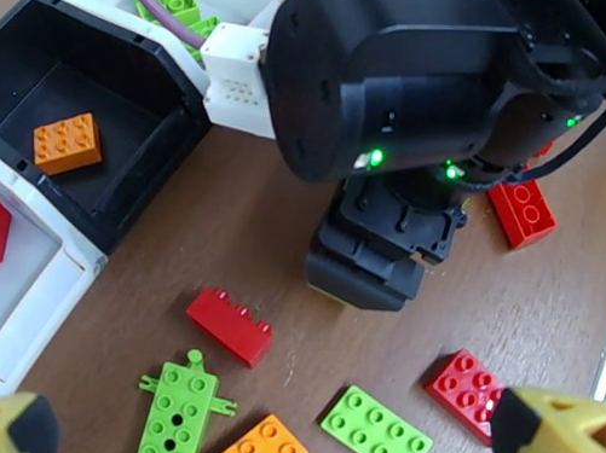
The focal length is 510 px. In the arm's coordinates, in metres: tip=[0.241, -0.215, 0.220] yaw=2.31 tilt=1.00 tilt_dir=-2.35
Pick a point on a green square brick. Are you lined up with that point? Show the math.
Green square brick: at (359, 422)
Where the gripper would land, going straight down: (289, 446)
Offset right in the image ≈ 0.042 m
Offset up in the image ≈ 0.013 m
Image right, in the arm's axes = (cos(yaw), sin(yaw)) = (cos(2.31), sin(2.31)) = (-0.674, 0.739)
Image up, in the arm's axes = (-sin(yaw), cos(yaw)) = (-0.739, -0.674)
Move = offset right × image right + offset up × image up = 0.042 × (-0.674, 0.739) + 0.013 × (-0.739, -0.674) = (-0.038, 0.022) m
New position = tip + move = (0.241, -0.215) + (-0.038, 0.022) = (0.203, -0.193) m
Length of the move = √((-0.038)² + 0.022²) = 0.044 m
Lined up (within 0.02 m)? 0.044 ≥ 0.02, so no
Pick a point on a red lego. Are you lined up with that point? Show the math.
Red lego: at (228, 323)
Where the gripper would land, going straight down: (289, 446)
Offset right in the image ≈ -0.034 m
Offset up in the image ≈ 0.071 m
Image right, in the arm's axes = (cos(yaw), sin(yaw)) = (cos(2.31), sin(2.31)) = (-0.674, 0.739)
Image up, in the arm's axes = (-sin(yaw), cos(yaw)) = (-0.739, -0.674)
Move = offset right × image right + offset up × image up = -0.034 × (-0.674, 0.739) + 0.071 × (-0.739, -0.674) = (-0.030, -0.073) m
New position = tip + move = (0.241, -0.215) + (-0.030, -0.073) = (0.211, -0.288) m
Length of the move = √((-0.030)² + (-0.073)²) = 0.079 m
Lined up (within 0.02 m)? 0.079 ≥ 0.02, so no
